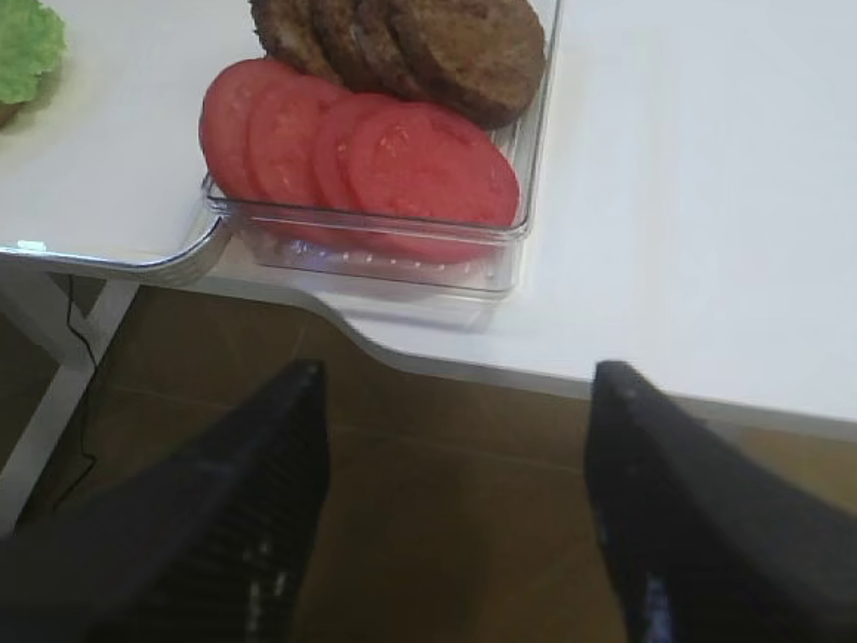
> Compute the left/right, up/down and forward/back components of the move to the lettuce, in the hand frame. Answer in mm. Roughly is fine.
Left 231 millimeters, up 39 millimeters and forward 305 millimeters.
